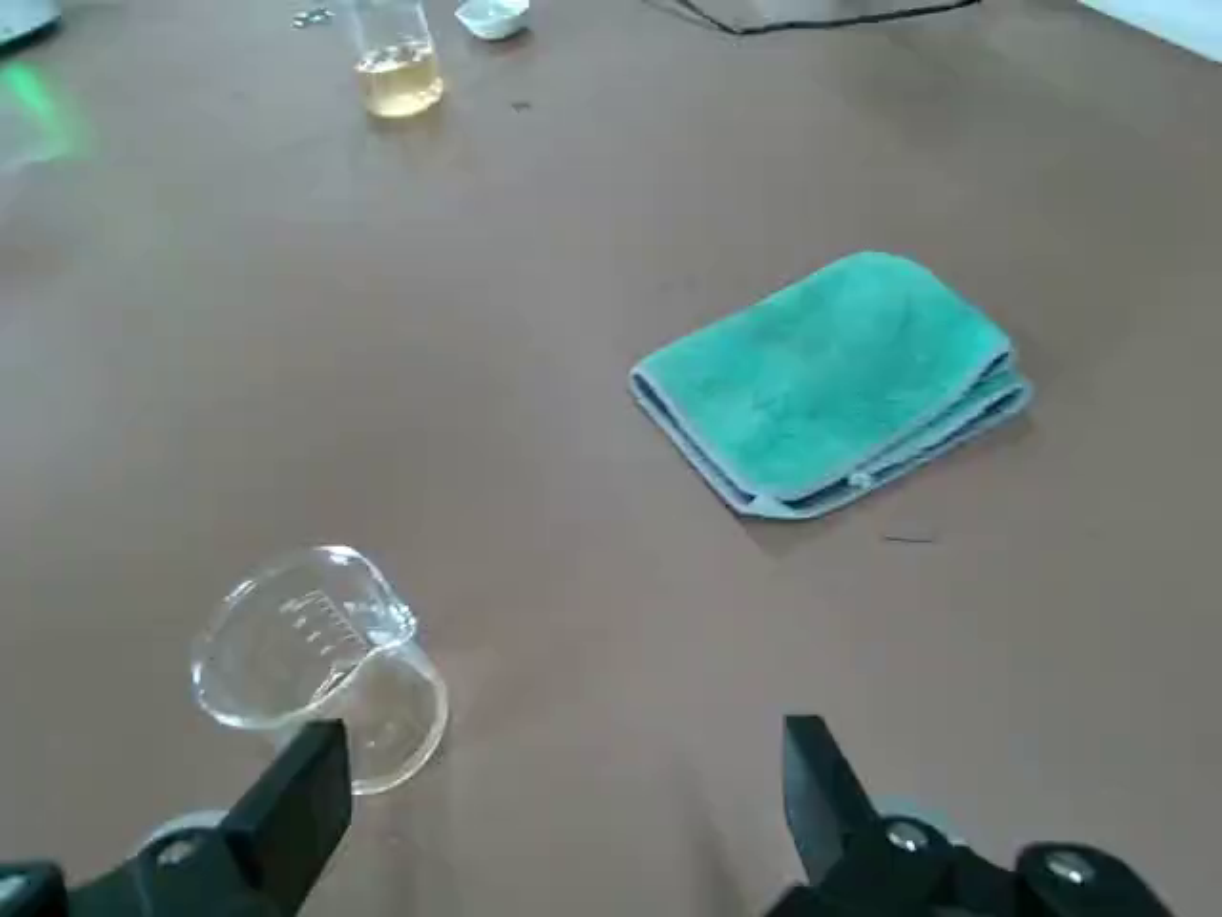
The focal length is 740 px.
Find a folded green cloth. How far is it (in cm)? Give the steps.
Location: (835, 379)
Edge pixels: (686, 459), (982, 313)
Size in pixels = sqrt((982 - 686)**2 + (459 - 313)**2) = 330 px
True size ~ 14.7 cm
Depth = focal length * true size / size in pixels = 740 * 14.7 / 330 = 33.0 cm
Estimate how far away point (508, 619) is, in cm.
29.3
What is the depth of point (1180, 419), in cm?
31.0
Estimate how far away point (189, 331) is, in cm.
45.5
